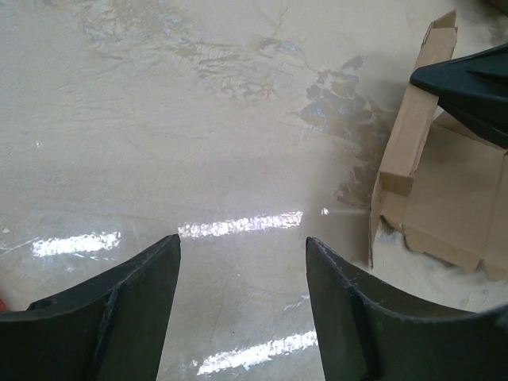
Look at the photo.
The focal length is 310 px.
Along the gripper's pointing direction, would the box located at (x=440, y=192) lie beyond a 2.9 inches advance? Yes.
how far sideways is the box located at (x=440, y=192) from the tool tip Right: 7.7 inches.
